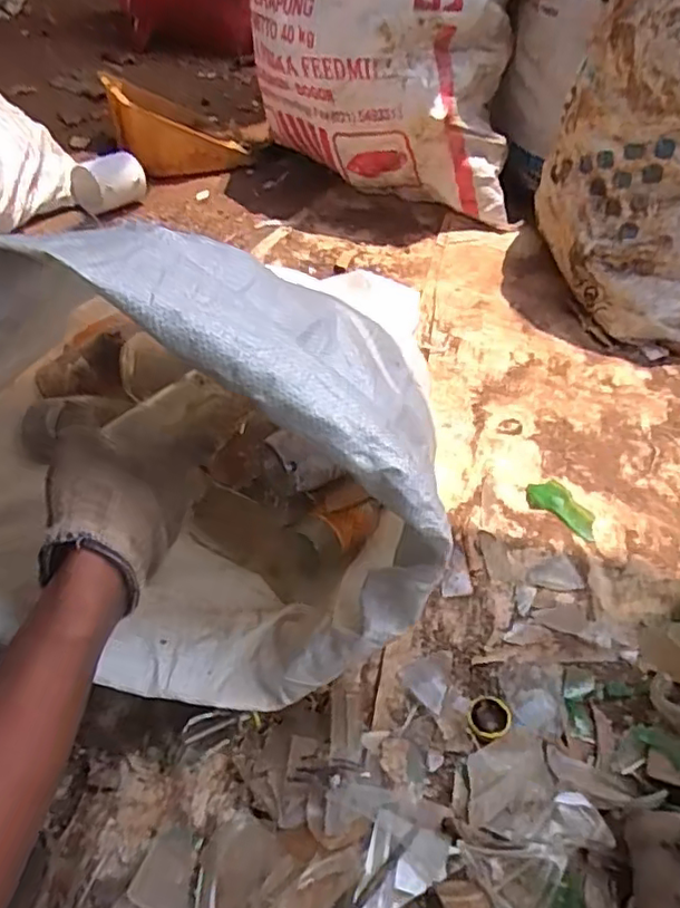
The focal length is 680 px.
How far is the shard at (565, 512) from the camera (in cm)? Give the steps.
Endpoints: (526, 487), (592, 527)
True size ≈ 8.1 cm
Size in pixels = sqrt((592 - 526)^2 + (527 - 487)^2) = 77 px
Depth = focal length * true size / size in pixels = 680 * 8.1 / 77 = 71.5 cm
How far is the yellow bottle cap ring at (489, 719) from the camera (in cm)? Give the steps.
Endpoints: (489, 695), (489, 743)
True size ≈ 3.8 cm
Size in pixels = 743 - 695 = 48 px
Depth = focal length * true size / size in pixels = 680 * 3.8 / 48 = 53.8 cm
